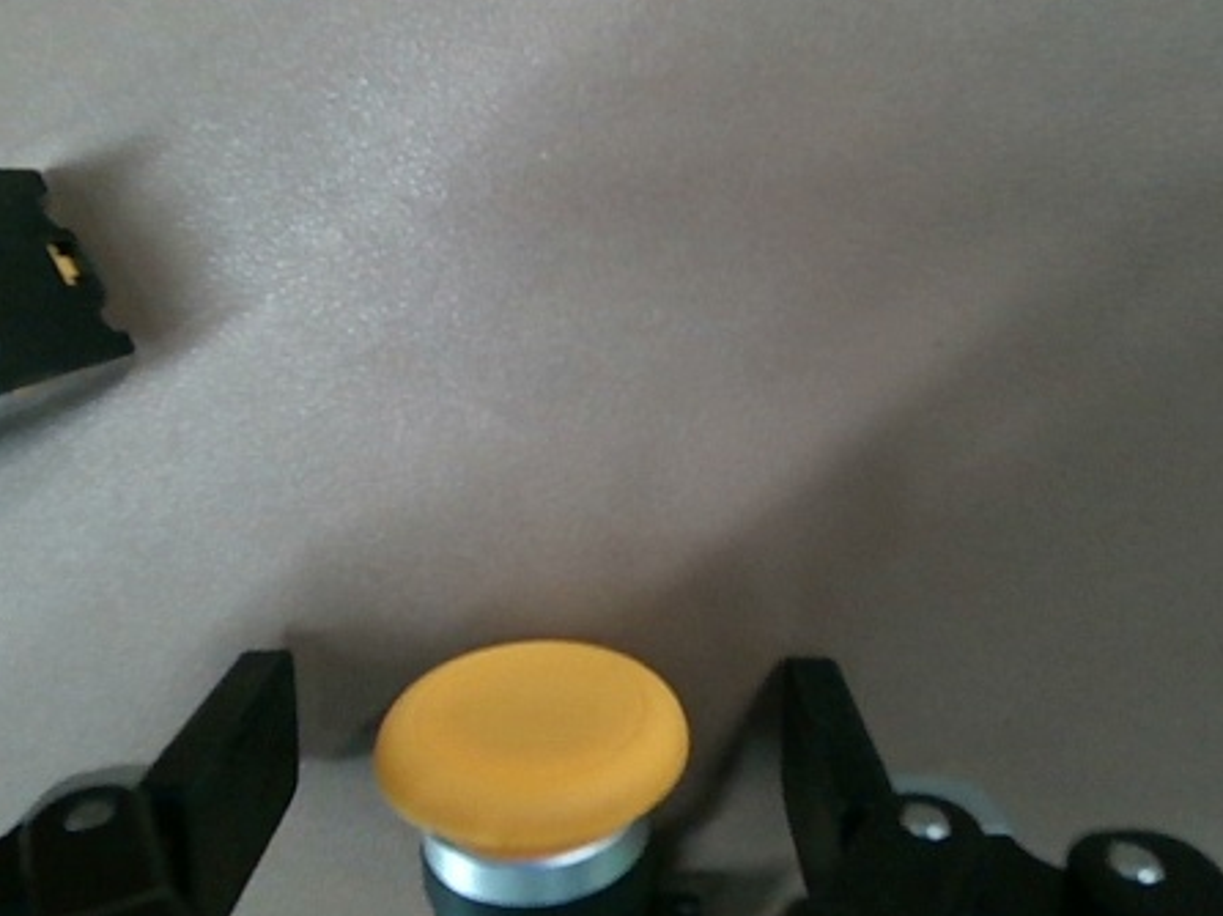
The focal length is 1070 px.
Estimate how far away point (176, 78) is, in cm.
14.9
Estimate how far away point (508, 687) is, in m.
0.137
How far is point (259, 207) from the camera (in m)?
0.150
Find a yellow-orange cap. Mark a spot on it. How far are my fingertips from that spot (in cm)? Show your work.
Where the fingertips would meet: pixel (548, 700), depth: about 16.4 cm
Yellow-orange cap: pixel (522, 750), depth: about 12.8 cm
Forward = object depth - fingertip depth = 12.8 - 16.4 = -3.6 cm
Right of the fingertips: about -0.1 cm
Down from the fingertips: about -0.7 cm
Straight-line distance = sqrt(forward^2 + right^2 + down^2) = sqrt((-3.6)^2 + (-0.1)^2 + (-0.7)^2) = 3.7 cm
